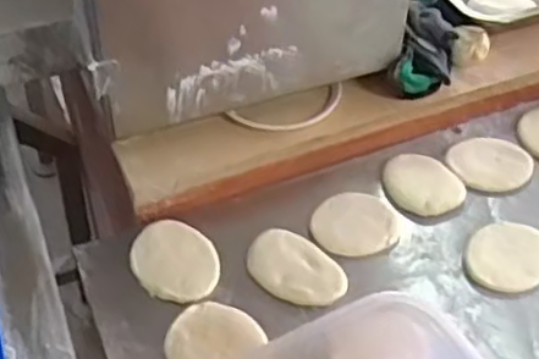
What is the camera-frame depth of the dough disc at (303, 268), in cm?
74.3
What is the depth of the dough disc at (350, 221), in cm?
78.0
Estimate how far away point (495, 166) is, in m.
0.833
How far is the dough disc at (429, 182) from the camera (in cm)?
82.1
